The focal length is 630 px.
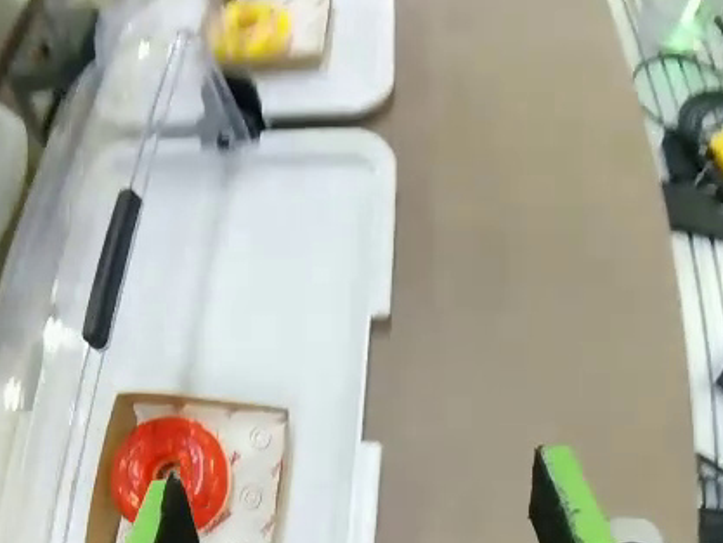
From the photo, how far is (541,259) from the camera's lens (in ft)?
1.806

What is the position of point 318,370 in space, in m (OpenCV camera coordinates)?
(-0.033, 0.077, 0.485)

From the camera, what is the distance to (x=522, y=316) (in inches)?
20.84

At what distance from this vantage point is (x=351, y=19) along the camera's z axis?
663 mm

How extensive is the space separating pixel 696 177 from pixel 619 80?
0.190 metres

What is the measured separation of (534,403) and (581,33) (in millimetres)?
429

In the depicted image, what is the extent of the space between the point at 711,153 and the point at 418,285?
460 mm

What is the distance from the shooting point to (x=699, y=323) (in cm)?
65.8

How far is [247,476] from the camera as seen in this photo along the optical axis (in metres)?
0.439

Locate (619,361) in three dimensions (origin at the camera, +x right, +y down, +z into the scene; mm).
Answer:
(217, 73, 494)

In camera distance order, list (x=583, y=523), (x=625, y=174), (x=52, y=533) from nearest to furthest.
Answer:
(x=583, y=523) → (x=52, y=533) → (x=625, y=174)

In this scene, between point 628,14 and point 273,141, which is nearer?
point 273,141

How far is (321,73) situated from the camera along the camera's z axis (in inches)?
24.66

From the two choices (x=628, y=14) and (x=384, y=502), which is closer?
(x=384, y=502)

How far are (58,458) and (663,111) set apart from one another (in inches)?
32.19

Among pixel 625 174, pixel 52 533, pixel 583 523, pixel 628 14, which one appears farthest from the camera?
pixel 628 14

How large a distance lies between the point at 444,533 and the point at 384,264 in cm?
21.8

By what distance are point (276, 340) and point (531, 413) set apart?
0.699 ft

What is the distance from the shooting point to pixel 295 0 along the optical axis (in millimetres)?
676

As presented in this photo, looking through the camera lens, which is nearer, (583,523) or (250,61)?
(583,523)

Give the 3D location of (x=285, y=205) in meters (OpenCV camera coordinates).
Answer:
(-0.068, -0.060, 0.563)

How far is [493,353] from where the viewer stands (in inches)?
20.18

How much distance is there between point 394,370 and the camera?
19.77 inches
